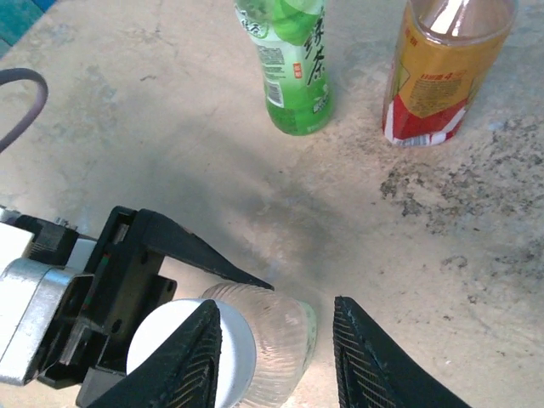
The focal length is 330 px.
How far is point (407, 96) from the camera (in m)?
0.259
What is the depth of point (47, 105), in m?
0.451
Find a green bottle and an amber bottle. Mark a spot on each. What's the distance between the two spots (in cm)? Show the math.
Green bottle: pixel (293, 76), depth: about 27.2 cm
Amber bottle: pixel (433, 76), depth: about 22.9 cm
Gap across the image: about 9.6 cm
Depth gap = 27.2 - 22.9 = 4.3 cm
Total distance = sqrt(gap across the image^2 + depth gap^2) = sqrt(9.6^2 + 4.3^2) = 10.5 cm
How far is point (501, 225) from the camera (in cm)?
28.9
